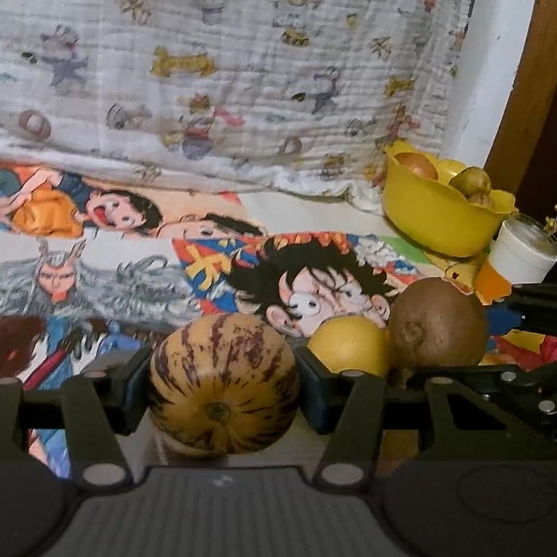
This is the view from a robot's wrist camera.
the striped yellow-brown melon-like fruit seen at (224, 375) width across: 4.6 centimetres
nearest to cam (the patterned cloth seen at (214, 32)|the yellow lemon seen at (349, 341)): the yellow lemon
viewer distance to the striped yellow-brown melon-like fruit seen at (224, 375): 11.5 centimetres
